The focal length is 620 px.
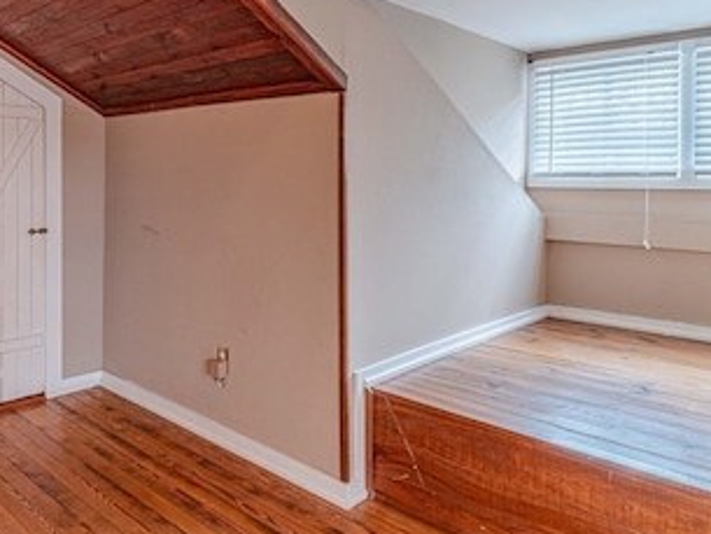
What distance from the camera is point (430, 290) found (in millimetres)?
3226

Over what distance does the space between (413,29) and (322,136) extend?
0.88 m

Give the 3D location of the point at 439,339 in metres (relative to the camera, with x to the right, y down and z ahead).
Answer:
(0.37, 0.34, 3.32)

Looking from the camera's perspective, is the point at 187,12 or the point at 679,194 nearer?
the point at 187,12

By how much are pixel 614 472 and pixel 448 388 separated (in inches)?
27.7

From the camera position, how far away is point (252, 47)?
245 centimetres

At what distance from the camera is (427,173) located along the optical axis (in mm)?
3129

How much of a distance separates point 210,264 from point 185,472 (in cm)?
98

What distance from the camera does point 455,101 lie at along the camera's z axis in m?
3.39

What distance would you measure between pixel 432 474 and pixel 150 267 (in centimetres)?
182

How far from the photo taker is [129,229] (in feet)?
11.6

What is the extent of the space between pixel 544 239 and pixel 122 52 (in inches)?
113

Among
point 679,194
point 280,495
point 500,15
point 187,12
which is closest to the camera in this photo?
point 187,12

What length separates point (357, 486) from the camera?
276 cm

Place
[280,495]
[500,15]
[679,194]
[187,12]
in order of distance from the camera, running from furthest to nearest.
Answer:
[679,194] → [500,15] → [280,495] → [187,12]

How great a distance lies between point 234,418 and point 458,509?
1.08 meters

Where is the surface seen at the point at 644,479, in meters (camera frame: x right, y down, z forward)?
(0.84, 0.63, 2.28)

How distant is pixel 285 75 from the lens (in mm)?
2600

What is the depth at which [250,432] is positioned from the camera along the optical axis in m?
3.03

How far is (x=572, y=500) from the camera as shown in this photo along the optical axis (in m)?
2.39

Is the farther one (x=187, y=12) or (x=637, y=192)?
(x=637, y=192)

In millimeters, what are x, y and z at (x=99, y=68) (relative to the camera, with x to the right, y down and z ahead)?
(-1360, -1052, 2997)

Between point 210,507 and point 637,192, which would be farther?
point 637,192
